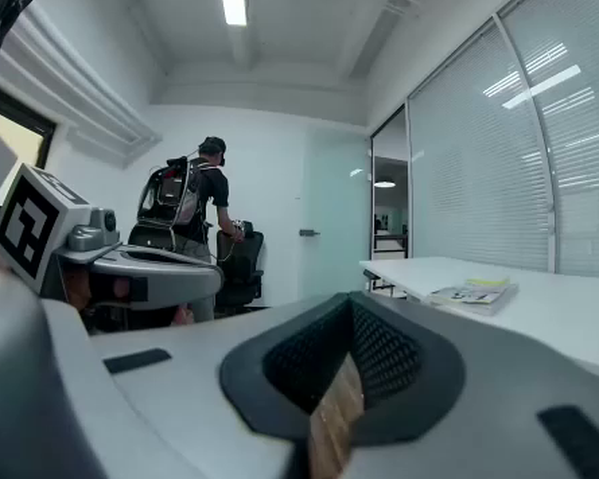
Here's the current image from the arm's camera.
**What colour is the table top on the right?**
White

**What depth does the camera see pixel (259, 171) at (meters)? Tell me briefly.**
Around 2.29 metres.

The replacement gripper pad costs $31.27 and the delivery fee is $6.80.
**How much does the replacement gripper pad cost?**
The replacement gripper pad costs $31.27.

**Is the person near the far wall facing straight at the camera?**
No, the person is turned away from the camera.

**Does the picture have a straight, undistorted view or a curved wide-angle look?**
It has a curved wide-angle look, with bent lines near the edges.

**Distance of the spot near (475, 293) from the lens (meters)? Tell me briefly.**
0.42 metres.

